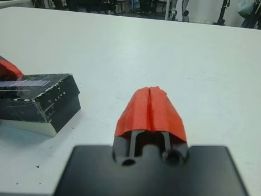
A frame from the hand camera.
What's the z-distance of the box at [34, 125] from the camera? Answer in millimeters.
roughly 171 millimeters
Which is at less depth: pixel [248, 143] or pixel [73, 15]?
pixel [248, 143]
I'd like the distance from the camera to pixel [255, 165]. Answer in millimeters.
roughly 130 millimeters
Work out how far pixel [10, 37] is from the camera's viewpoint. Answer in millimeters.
roughly 436 millimeters
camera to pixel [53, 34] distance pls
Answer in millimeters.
roughly 456 millimeters
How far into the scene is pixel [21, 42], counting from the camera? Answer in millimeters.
roughly 405 millimeters
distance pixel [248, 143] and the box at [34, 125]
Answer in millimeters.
roughly 208 millimeters
